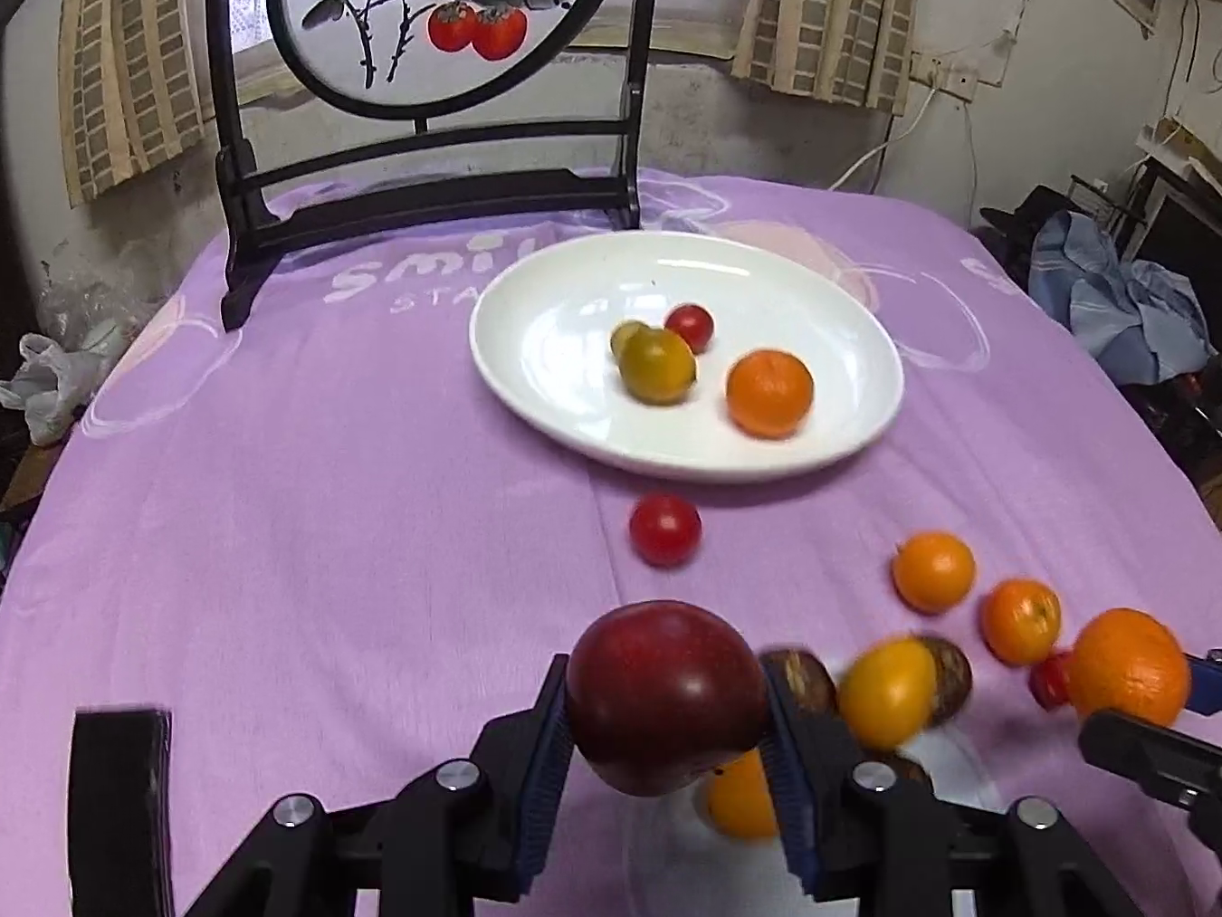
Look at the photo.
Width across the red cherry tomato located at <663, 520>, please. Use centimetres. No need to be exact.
The red cherry tomato located at <663, 520>: about 3 cm.
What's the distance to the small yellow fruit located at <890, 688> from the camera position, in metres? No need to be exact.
Roughly 0.17 m.
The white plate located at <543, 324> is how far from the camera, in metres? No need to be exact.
0.33 m from the camera.
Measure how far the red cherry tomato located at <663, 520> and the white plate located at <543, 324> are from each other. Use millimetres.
About 180 mm, straight-line.
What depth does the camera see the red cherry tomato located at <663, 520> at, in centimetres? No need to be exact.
About 22 cm from the camera.
